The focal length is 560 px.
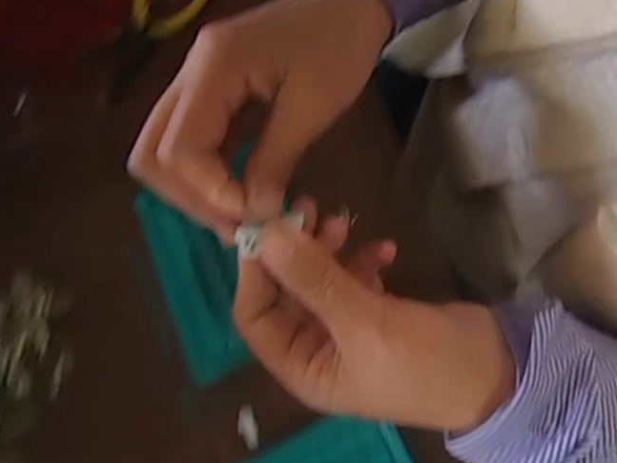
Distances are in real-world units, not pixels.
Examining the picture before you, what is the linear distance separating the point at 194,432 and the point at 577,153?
0.961 feet

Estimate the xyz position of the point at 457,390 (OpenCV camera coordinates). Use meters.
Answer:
(0.061, 0.064, 0.224)

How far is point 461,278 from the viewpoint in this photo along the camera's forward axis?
426mm

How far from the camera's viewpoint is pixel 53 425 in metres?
0.38

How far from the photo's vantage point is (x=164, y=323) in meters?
0.40

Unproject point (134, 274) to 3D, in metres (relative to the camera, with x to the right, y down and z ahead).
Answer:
(-0.117, 0.028, 0.404)

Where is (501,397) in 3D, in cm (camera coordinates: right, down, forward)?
(7.9, 6.7, 22.3)

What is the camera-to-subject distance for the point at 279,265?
241 millimetres

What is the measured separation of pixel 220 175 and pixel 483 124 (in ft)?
0.65

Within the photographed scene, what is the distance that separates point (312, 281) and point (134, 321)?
0.20 metres

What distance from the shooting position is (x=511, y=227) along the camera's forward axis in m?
0.35

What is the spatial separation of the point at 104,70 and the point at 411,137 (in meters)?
0.24

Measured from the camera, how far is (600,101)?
23.6 cm

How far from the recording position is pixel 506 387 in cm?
22.5

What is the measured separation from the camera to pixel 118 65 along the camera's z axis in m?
0.42

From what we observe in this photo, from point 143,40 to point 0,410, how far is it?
0.854 feet

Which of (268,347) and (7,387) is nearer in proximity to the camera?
(268,347)

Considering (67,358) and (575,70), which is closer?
(575,70)

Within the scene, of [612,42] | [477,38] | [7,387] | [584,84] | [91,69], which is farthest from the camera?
[91,69]

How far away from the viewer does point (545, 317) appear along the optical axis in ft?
0.77

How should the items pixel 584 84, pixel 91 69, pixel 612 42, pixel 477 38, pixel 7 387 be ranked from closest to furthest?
pixel 612 42, pixel 584 84, pixel 477 38, pixel 7 387, pixel 91 69

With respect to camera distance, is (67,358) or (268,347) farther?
(67,358)

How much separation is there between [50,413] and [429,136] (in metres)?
0.32
